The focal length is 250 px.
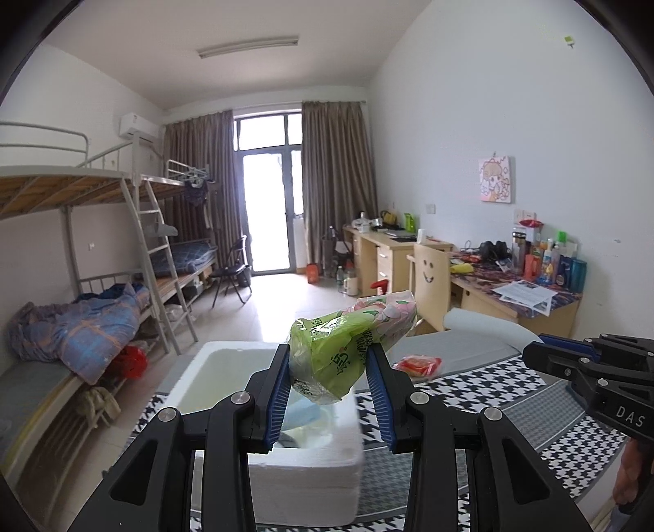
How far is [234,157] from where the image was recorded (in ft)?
11.099

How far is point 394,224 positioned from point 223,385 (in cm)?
307.1

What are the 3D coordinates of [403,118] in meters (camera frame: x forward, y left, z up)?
(2.378, -0.865, 1.944)

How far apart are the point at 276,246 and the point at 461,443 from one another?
412.6cm

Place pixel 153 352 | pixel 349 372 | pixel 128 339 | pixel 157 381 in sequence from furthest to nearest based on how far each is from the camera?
pixel 153 352 > pixel 157 381 > pixel 128 339 > pixel 349 372

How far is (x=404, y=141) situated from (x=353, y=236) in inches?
54.05

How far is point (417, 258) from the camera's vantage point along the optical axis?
1382 mm

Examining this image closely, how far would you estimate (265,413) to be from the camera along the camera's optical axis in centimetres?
7.4

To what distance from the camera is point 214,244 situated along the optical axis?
351.5cm

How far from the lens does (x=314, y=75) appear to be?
112.74 inches

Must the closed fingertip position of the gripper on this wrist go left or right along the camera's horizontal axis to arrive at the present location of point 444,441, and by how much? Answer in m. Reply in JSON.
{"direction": "right", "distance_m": 0.034}

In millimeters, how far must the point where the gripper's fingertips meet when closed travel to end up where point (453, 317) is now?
95

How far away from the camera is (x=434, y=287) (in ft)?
4.036

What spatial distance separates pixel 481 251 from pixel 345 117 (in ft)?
10.854

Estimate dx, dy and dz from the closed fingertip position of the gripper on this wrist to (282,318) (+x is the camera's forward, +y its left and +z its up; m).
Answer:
(2.397, 0.472, -0.303)

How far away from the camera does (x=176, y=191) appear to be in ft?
8.684

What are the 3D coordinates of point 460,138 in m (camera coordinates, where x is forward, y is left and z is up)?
(1.538, -1.032, 1.146)

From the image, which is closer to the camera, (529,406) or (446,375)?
(529,406)

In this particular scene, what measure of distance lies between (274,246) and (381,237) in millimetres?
2178

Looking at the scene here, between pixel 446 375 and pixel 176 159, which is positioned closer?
pixel 446 375

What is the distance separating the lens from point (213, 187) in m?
3.273

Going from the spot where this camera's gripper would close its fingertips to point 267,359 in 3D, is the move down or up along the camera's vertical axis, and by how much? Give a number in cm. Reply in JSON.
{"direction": "down", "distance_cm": 5.4}

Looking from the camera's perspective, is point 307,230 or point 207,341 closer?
point 207,341

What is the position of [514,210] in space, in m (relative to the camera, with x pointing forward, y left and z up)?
(1.180, -1.133, 0.456)

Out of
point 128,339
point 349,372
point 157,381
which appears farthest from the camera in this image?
point 157,381

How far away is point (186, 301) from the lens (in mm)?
2749

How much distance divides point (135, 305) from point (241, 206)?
2.749 meters
